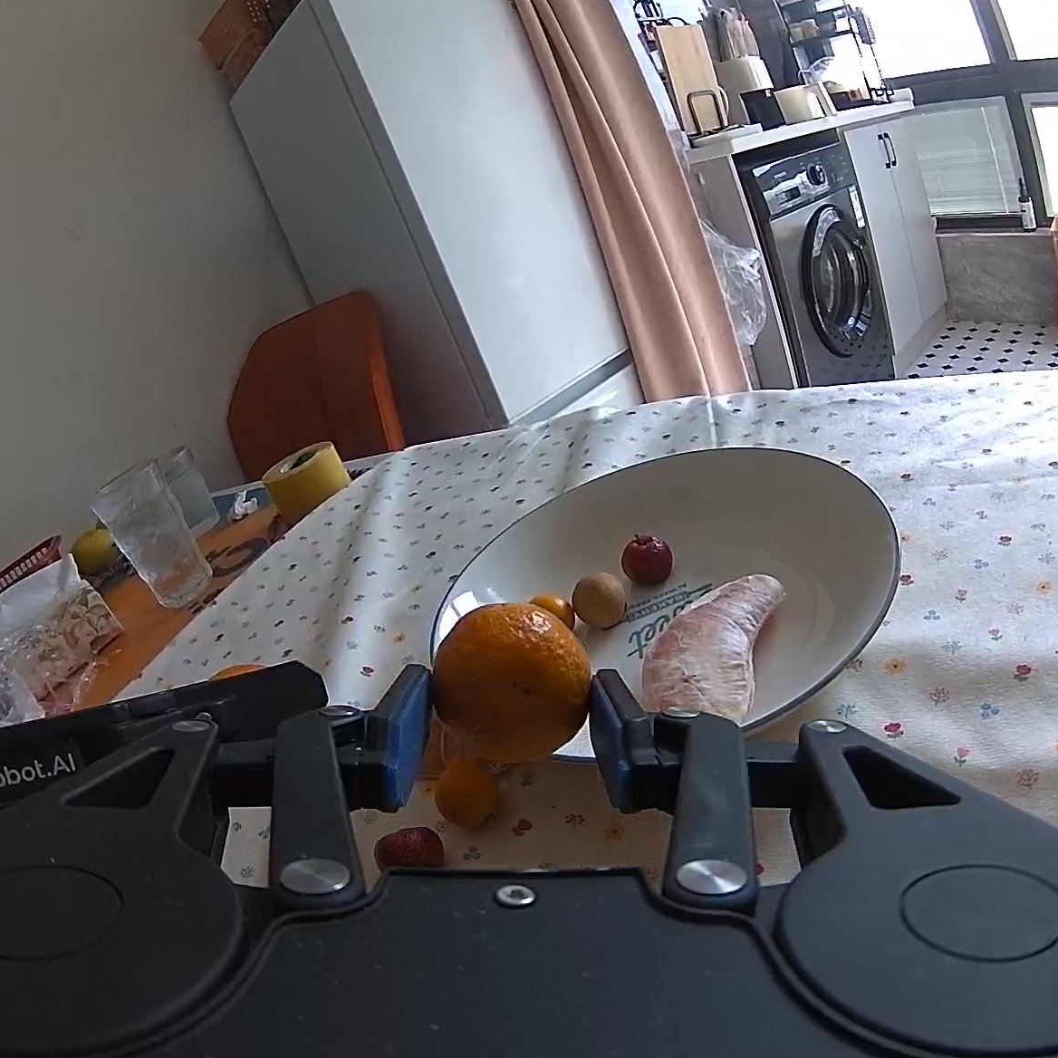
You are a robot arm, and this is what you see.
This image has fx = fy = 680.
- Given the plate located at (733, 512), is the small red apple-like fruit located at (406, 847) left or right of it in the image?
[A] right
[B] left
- B
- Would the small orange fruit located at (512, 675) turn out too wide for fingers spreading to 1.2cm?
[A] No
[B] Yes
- B
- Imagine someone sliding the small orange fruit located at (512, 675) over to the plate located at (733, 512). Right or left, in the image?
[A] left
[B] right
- B
